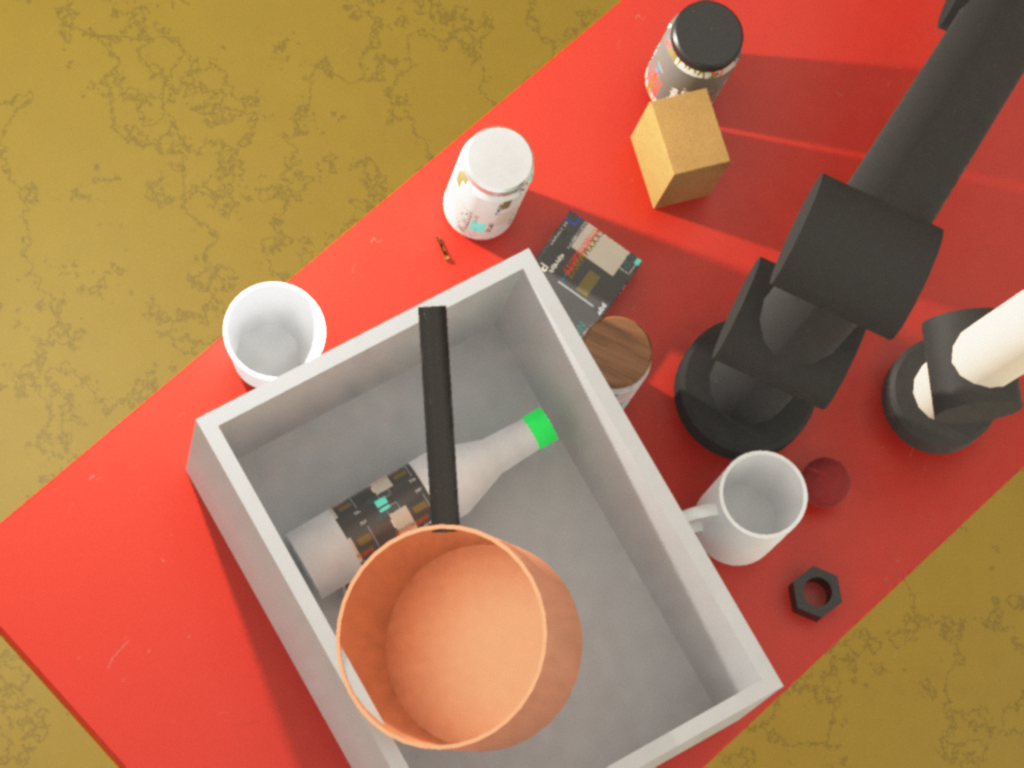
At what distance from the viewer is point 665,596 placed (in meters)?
2.693

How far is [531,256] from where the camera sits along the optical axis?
2.617 m

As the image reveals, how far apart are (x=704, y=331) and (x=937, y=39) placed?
36.1 centimetres

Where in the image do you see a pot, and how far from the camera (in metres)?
(457,611), 2.584 metres

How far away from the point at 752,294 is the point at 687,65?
0.877ft

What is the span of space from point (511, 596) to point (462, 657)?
0.202ft

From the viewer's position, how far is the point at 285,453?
2720 millimetres

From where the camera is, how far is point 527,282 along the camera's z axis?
262.2 cm

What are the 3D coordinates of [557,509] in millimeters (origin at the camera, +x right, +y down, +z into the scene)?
(38, 104, 2741)

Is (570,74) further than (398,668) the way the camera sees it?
Yes

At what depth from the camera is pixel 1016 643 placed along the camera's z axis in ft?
11.770

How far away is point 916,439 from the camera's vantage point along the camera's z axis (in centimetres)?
277.6

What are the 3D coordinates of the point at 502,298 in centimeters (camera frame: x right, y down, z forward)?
(-0.8, -7.0, 268.4)

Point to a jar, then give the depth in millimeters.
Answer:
(696,51), 2733 millimeters

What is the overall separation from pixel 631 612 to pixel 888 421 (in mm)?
280

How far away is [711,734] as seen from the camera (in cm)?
269.6

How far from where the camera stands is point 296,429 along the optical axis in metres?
2.726

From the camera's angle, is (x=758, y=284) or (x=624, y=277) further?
(x=624, y=277)

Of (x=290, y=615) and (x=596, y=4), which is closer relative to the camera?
(x=290, y=615)
